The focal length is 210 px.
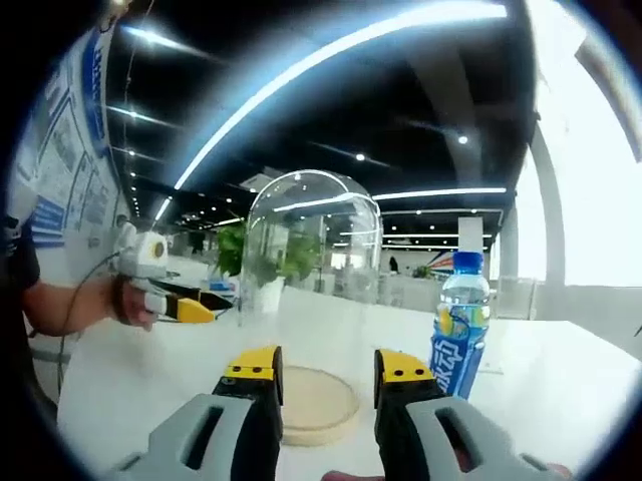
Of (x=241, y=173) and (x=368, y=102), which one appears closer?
(x=368, y=102)

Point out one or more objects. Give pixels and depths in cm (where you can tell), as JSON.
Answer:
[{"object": "table", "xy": [542, 381]}, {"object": "bottle", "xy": [460, 326], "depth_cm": 17.9}, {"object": "dome", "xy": [311, 246]}]

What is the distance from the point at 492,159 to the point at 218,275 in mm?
3894

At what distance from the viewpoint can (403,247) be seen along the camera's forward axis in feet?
16.305

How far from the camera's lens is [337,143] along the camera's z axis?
3.029 meters

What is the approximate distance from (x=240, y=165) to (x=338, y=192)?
418.2 centimetres

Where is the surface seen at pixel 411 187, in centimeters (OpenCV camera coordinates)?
(161.3, -114.9, 384.2)

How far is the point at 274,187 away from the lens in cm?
20.1

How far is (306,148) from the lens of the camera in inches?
125.64

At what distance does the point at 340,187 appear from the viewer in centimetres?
19.9

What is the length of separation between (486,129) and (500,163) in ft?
2.905

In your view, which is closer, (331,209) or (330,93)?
(331,209)

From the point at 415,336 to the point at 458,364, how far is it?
42.4cm

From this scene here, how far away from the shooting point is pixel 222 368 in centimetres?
26.2

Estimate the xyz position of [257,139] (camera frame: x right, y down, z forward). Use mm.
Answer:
(-1169, -1730, 2992)

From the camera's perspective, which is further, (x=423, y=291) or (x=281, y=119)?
(x=281, y=119)

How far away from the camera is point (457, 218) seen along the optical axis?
454.7cm

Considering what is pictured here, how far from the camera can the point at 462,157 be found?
107.25 inches
